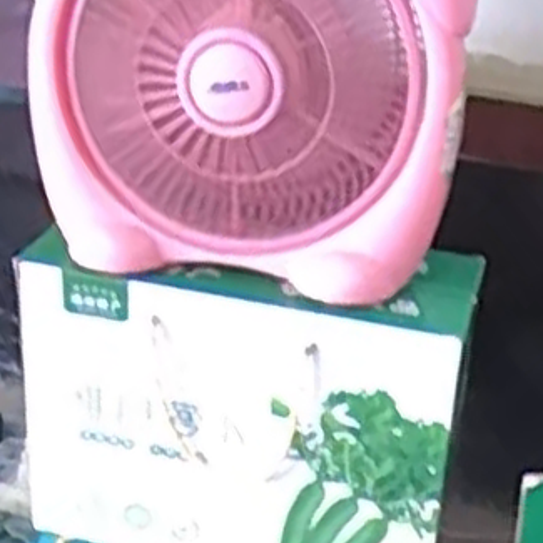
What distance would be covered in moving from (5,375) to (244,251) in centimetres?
59.4

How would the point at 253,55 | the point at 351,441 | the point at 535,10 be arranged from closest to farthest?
the point at 253,55, the point at 351,441, the point at 535,10

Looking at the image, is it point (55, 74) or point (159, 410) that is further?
point (159, 410)

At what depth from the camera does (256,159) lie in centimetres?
83.6

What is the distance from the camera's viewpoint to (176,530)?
3.171 ft

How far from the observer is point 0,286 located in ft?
4.336

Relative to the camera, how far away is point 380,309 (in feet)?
2.784

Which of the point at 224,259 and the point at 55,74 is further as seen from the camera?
the point at 224,259

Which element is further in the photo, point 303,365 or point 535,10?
point 535,10

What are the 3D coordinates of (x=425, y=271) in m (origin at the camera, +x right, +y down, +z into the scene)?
(0.123, 0.000, 0.895)

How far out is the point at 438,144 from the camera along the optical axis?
31.89 inches

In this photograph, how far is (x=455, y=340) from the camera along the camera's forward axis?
82.1 cm

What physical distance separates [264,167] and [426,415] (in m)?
0.223

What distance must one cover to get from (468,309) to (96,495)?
1.211ft

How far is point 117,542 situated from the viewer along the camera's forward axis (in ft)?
3.250

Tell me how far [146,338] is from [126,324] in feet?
0.064

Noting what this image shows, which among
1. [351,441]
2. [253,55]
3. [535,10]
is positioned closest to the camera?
[253,55]

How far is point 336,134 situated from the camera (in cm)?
90.3

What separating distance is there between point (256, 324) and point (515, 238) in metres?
0.431

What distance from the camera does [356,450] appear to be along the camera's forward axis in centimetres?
88.5

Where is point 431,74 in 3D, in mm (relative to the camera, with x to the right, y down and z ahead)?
(114, -140, 786)

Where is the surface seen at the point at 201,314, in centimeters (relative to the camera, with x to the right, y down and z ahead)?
(-5.5, 3.4, 88.0)
